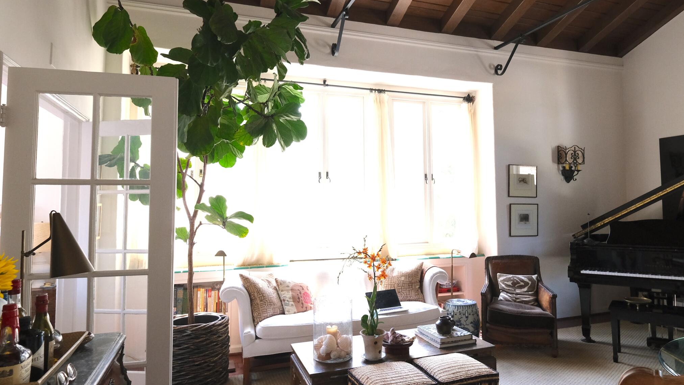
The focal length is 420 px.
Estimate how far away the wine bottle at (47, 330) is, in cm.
133.7
